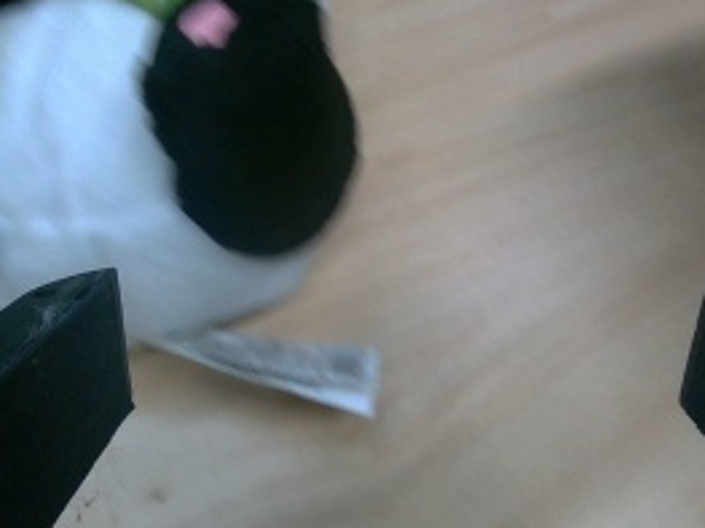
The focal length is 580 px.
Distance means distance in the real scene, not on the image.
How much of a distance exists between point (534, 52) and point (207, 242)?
0.741 feet

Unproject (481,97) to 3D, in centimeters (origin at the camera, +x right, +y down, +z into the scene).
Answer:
(6.5, -8.4, 29.4)

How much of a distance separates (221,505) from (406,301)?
99mm

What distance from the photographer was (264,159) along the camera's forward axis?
0.500ft

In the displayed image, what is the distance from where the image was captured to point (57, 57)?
0.544 feet

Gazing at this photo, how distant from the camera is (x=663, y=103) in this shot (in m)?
0.29

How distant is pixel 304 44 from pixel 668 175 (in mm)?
198

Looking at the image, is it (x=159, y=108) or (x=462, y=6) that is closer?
(x=159, y=108)

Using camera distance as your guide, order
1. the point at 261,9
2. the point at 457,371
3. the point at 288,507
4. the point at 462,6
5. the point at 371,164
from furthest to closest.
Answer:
the point at 462,6 > the point at 371,164 > the point at 457,371 > the point at 288,507 > the point at 261,9

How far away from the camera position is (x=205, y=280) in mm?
188

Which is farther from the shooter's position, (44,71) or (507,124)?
(507,124)

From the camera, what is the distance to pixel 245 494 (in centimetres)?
18.7

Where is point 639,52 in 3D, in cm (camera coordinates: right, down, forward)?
(15.5, -11.4, 31.5)

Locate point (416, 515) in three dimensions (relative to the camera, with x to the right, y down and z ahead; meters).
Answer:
(0.020, 0.080, 0.184)

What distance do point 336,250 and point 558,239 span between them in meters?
0.09

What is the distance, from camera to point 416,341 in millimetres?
219

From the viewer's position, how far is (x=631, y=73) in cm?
30.6

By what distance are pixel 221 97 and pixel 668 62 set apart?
272 mm

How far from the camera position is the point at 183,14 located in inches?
5.46

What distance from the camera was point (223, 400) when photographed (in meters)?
0.20

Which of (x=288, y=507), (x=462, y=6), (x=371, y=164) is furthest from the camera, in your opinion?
(x=462, y=6)

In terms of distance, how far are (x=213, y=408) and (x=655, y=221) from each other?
19.8 cm

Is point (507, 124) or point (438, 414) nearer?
point (438, 414)
